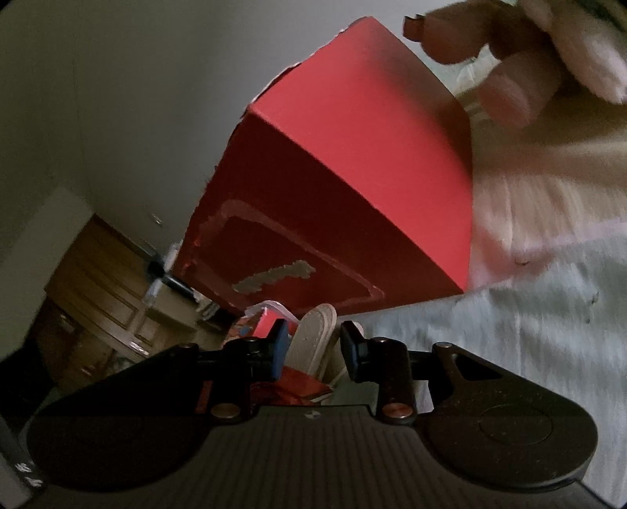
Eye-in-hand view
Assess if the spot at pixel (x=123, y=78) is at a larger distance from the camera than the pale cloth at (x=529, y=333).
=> Yep
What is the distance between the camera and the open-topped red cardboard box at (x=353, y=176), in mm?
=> 112 millimeters
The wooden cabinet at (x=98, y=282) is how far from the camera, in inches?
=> 80.8 inches
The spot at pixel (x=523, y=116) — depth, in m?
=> 0.120 meters
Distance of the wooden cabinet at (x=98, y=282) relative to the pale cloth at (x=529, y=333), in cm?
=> 279.0 centimeters
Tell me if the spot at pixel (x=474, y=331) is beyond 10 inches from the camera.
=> Nope
